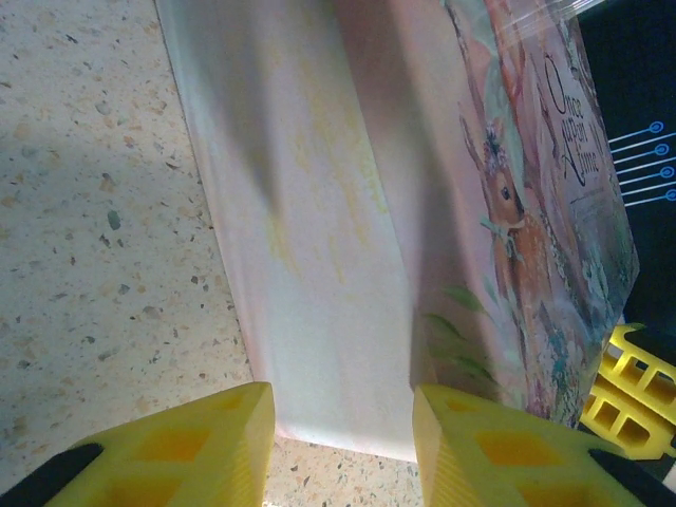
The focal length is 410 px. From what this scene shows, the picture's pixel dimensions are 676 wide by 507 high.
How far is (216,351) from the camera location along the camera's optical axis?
132 millimetres

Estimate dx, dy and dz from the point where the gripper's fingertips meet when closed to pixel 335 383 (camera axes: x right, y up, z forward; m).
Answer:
(-0.002, -0.003, 0.023)

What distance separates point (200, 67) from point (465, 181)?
0.09m

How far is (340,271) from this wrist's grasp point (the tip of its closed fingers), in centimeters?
3.3

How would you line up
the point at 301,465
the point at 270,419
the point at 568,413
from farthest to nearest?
the point at 301,465, the point at 568,413, the point at 270,419

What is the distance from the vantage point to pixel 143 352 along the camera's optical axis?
0.381ft

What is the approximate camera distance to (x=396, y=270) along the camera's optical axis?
97mm

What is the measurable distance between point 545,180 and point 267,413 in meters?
0.11

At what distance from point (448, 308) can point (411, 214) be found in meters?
0.02

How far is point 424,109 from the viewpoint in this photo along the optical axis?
88 millimetres

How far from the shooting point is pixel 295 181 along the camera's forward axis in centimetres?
11.2

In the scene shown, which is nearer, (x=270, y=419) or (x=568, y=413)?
(x=270, y=419)

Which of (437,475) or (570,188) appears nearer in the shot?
(437,475)

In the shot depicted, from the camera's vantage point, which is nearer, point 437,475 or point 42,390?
point 437,475

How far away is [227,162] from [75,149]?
4.1 cm

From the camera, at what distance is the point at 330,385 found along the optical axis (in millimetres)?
117

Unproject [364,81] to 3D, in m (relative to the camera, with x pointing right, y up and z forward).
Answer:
(0.006, 0.039, 0.094)

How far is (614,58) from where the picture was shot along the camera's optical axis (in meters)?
0.68

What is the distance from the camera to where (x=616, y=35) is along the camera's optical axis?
67.5cm

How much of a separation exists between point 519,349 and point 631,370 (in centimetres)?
11.5

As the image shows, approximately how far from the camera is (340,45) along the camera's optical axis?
96 mm

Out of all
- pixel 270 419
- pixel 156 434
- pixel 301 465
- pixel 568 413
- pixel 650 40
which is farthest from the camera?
pixel 650 40

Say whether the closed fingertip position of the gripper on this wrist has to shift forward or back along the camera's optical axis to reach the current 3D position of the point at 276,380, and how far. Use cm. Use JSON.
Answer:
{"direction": "forward", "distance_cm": 3.9}

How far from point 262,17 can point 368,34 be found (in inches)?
1.42

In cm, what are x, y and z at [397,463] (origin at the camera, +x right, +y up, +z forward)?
(2.7, -9.6, 18.7)

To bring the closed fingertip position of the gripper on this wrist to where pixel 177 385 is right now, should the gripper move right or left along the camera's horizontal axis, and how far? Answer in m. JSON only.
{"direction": "left", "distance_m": 0.049}

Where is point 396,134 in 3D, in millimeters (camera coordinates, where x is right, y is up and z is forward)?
(13, 26, 91)
